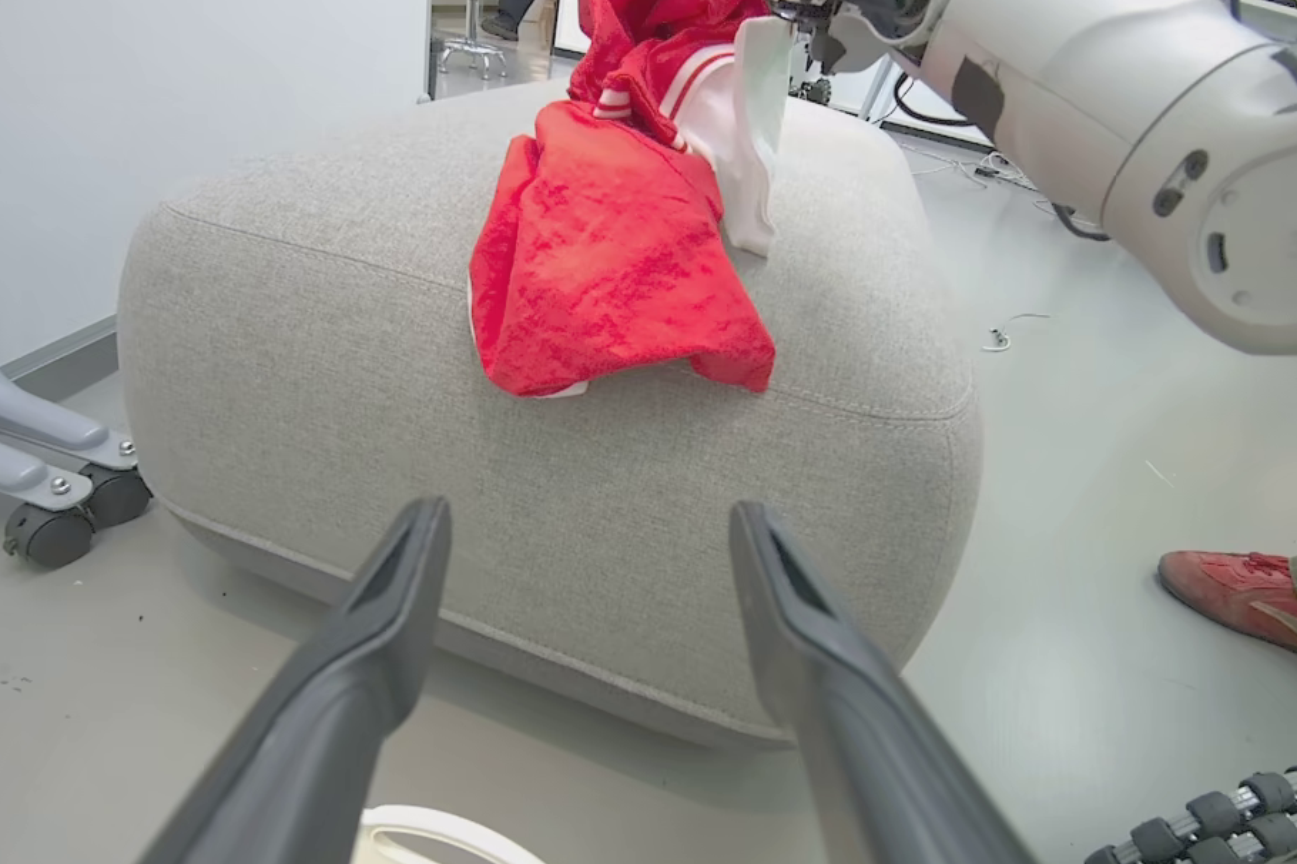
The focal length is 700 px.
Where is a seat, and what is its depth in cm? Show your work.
Location: (298, 321)
Edge pixels: (120, 362), (982, 445)
Size in pixels = √((982 − 120)² + (445 − 362)²) = 866 px
Real size ≈ 52.6 cm
Depth = focal length × real size / size in pixels = 700 × 52.6 / 866 = 42.5 cm
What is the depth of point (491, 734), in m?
0.540
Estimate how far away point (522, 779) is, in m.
0.516
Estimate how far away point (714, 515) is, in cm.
36.6
